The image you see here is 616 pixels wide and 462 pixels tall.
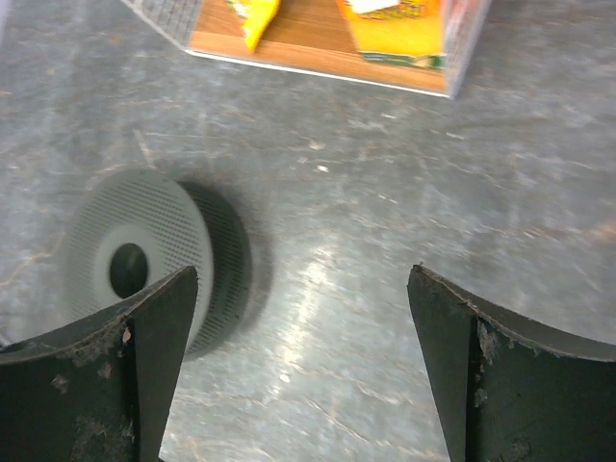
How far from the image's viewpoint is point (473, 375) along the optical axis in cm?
9.5

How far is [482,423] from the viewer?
0.090 metres

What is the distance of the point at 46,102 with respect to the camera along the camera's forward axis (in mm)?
532

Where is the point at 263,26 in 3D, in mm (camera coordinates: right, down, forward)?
(-41, -197, 359)

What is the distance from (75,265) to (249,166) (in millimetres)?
208

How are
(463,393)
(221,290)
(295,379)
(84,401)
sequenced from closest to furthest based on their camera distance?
1. (84,401)
2. (463,393)
3. (295,379)
4. (221,290)

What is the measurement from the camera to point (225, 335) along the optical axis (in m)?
0.387

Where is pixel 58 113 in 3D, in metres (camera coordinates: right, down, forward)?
(-0.347, -0.166, 0.520)

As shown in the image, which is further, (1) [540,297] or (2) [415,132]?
(2) [415,132]

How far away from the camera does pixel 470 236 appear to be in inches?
12.08

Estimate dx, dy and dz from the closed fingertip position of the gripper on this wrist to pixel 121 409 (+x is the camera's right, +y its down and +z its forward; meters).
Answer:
(-0.043, 0.025, -0.059)

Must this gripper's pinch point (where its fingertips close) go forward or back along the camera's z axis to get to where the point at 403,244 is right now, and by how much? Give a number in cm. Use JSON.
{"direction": "forward", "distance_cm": 17.7}

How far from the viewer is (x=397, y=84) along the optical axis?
0.334 meters

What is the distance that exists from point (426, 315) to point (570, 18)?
304 mm

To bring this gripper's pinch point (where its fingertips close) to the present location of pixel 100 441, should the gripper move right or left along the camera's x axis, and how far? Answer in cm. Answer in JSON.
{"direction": "left", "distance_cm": 4.3}

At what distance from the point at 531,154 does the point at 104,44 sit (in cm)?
52.4

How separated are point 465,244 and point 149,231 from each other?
0.281 meters

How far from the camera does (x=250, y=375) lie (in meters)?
0.373

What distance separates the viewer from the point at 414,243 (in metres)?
0.323

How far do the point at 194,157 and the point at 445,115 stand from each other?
26.4 cm

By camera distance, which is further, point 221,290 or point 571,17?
point 221,290

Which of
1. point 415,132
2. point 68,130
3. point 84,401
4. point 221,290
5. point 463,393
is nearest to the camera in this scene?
point 84,401

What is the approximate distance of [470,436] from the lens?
97 mm

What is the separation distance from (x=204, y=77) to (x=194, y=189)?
0.422 feet

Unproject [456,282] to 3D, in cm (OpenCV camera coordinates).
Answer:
(12.3, 4.2, 30.8)

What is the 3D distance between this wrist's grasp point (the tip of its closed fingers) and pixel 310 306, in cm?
21.2

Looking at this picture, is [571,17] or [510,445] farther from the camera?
[571,17]
